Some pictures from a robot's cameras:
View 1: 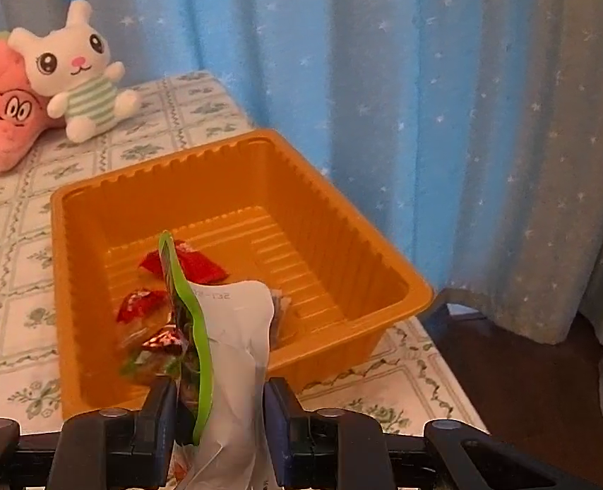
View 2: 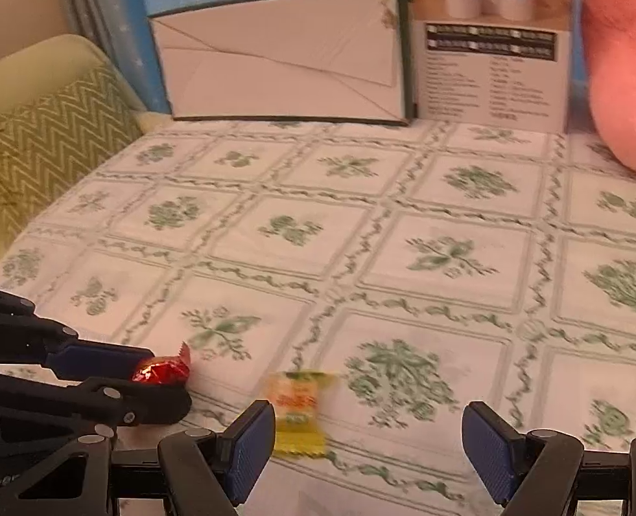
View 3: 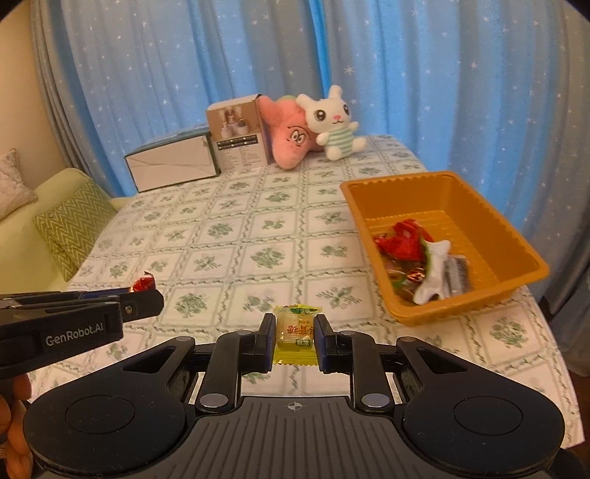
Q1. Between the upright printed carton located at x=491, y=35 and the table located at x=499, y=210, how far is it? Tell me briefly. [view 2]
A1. Somewhere around 0.167 m.

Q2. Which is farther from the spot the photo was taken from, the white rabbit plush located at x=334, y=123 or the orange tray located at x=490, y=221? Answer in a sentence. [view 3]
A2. The farther one is the white rabbit plush.

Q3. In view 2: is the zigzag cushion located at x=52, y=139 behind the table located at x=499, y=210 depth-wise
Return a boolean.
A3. true

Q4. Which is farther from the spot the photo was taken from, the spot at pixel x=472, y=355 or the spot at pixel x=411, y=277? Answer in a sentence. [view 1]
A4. The farther one is the spot at pixel x=472, y=355.

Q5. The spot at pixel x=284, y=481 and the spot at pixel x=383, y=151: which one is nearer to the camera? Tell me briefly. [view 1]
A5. Should be the spot at pixel x=284, y=481.

